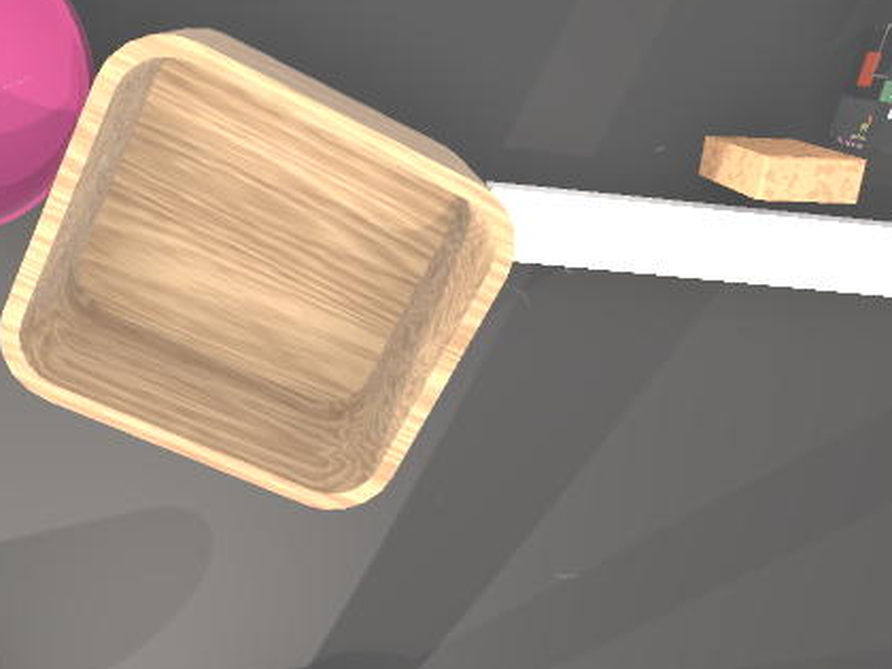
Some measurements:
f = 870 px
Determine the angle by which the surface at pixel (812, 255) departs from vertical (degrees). 90
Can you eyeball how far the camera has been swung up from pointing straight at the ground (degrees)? 22
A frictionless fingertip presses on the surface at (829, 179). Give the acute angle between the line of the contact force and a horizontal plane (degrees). 90
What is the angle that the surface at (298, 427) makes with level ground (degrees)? 90
